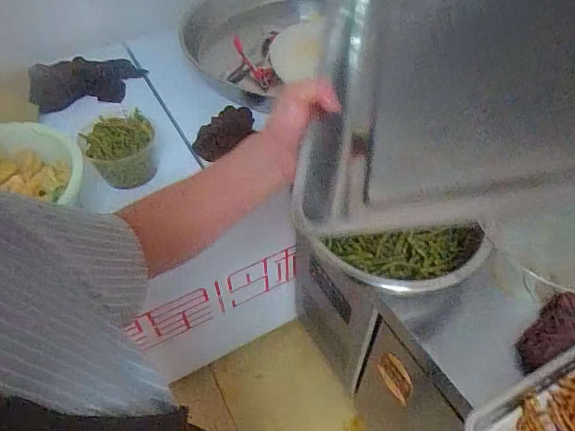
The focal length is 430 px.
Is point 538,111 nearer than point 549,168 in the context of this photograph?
Yes

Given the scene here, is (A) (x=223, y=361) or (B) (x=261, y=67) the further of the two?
(A) (x=223, y=361)

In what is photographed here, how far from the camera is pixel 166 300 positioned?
103.7 cm

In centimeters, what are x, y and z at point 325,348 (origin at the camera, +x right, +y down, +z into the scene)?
(11.9, 41.2, 132.0)

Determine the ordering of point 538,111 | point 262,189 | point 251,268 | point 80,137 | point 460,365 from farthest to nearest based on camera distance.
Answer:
point 251,268 > point 460,365 > point 80,137 > point 538,111 > point 262,189

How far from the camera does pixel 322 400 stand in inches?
50.75

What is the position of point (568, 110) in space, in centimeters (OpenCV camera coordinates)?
(40.2, -15.0, 61.1)

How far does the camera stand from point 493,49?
0.51 m

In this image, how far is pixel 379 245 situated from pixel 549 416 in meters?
0.36

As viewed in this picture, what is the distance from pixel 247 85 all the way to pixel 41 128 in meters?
0.38

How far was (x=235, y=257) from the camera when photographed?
1.09 meters

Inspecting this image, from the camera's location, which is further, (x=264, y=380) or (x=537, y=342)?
(x=264, y=380)

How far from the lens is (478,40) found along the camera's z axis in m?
0.49

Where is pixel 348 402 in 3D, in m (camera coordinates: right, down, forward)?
(0.181, 0.558, 1.271)

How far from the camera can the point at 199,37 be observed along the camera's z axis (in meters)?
0.77

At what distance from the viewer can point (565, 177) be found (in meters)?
0.69

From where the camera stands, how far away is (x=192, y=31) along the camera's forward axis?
0.76m

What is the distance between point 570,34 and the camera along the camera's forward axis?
513 mm

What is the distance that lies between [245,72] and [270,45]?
79 mm

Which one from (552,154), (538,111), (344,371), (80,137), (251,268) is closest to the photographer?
(538,111)

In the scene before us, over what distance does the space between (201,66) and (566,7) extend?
61.7cm

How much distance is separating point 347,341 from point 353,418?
217mm

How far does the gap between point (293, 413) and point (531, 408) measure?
79.1 cm
